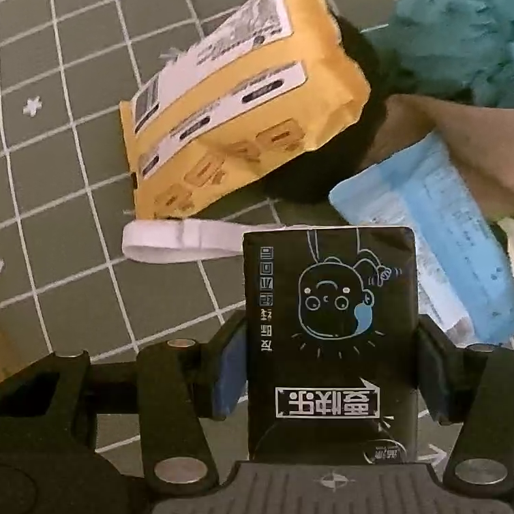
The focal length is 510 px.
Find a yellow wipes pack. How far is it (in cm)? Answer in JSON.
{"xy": [231, 111], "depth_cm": 21.3}
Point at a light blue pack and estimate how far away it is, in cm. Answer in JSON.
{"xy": [429, 234], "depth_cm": 26.0}
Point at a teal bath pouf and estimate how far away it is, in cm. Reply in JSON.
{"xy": [497, 29], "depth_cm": 24.3}
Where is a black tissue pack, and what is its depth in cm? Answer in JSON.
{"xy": [333, 329], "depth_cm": 12.4}
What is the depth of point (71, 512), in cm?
4.8
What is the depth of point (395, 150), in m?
0.27
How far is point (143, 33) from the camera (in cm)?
30.8
